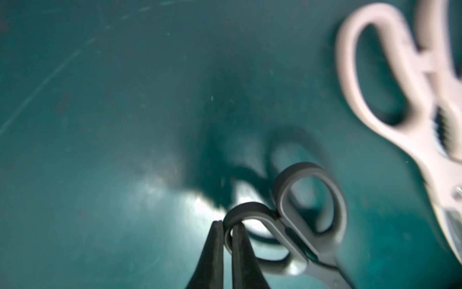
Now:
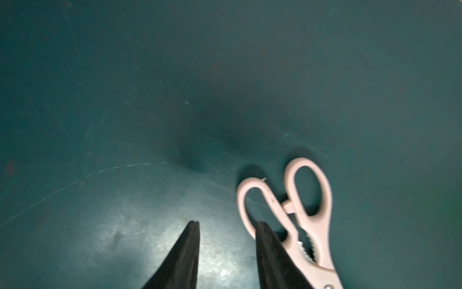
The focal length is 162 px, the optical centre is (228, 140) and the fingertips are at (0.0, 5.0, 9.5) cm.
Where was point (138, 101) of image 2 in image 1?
out of view
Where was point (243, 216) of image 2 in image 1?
[354, 89]
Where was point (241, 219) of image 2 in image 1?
[351, 94]
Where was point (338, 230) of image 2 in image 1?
out of view
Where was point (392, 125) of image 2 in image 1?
out of view
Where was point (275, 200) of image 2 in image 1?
[408, 43]
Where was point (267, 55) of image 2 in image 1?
out of view
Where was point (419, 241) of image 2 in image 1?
out of view
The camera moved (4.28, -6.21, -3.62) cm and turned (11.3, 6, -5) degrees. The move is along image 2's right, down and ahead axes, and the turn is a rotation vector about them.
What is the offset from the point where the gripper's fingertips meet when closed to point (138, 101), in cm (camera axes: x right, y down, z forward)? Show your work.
Same point in image 1: out of view, so can't triangulate
Estimated depth ~ 11.1 cm
Right of the camera ~ -6.2 cm
Down from the camera ~ -2.5 cm
From the fingertips = (right, down, depth) - fingertips = (-6.2, -2.5, 11.1) - (0.0, 5.0, 9.5) = (-6.2, -7.5, 1.6) cm
Would closing now pinch that exact spot? no
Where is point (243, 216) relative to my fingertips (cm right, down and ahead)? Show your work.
Same point in image 1: (354, 89)
Lens distortion: small
With the camera's turn undone = (354, 89) rotated by (-11.3, -6, 5) degrees = (327, 134)
Shift in x = 327 - 243 = 84 px
Pixels from centre = 327 - 228 = 99 px
Depth = (focal length * move right - pixels from centre * move ahead) / shift = (162 * 4.28 - 99 * (-3.62)) / 84 = (693.36 - (-358.38)) / 84 = 1051.74 / 84 = 12.5 cm
Right of the camera ~ 1.1 cm
Down from the camera ~ 5.5 cm
From the fingertips = (right, down, depth) - fingertips = (1.1, 5.5, 12.5) - (0.0, 5.0, 9.5) = (1.1, 0.5, 3.0) cm
Would closing now pinch that exact spot? no
